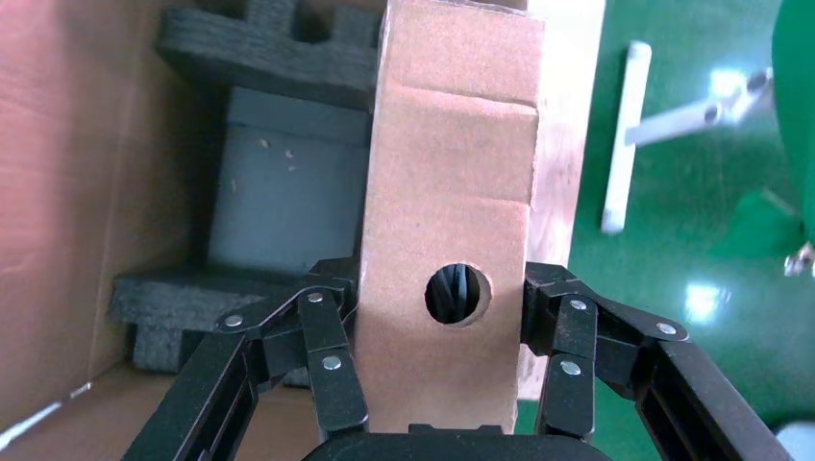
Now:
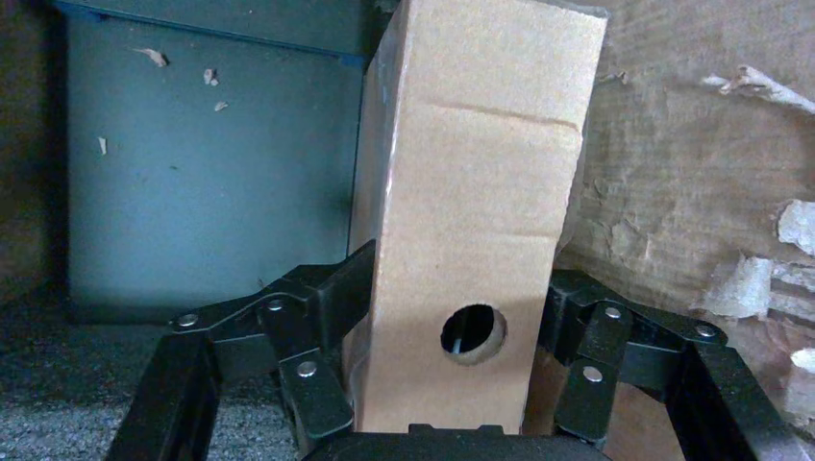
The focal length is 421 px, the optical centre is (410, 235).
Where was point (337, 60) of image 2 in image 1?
[354, 146]
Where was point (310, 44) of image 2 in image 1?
[340, 139]
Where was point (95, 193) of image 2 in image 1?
[227, 209]
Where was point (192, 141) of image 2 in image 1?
[276, 185]
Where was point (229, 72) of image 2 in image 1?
[298, 151]
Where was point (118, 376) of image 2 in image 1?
[236, 288]
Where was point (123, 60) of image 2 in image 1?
[249, 144]
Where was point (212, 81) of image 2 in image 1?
[290, 155]
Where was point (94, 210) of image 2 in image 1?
[225, 217]
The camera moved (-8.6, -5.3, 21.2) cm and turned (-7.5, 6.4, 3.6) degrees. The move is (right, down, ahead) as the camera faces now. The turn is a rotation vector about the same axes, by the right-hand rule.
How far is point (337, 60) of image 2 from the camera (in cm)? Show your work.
In image 1: (354, 146)
Lens distortion: small
With the camera's turn undone = (354, 146) rotated by (7.5, -6.4, -3.6) degrees = (294, 89)
Parallax in x = 294 - 337 = -43 px
Pixels from centre = 294 - 410 = -116 px
Depth = (focal length · move right - pixels from centre · move ahead) / parallax = (421 · (-8.6) - (-116) · 21.2) / (-43) = (-3620.6 - (-2459.2)) / (-43) = -1161.4 / (-43) = 27.0 cm
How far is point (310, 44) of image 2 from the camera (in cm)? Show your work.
In image 1: (340, 139)
Lens distortion: small
With the camera's turn undone = (340, 139) rotated by (7.5, -6.4, -3.6) degrees = (278, 82)
Parallax in y = 82 - 44 = 38 px
Pixels from centre = 82 - 235 = -153 px
Depth = (focal length · move down - pixels from centre · move ahead) / parallax = (421 · (-5.3) - (-153) · 21.2) / 38 = (-2231.3 - (-3243.6)) / 38 = 1012.3 / 38 = 26.6 cm
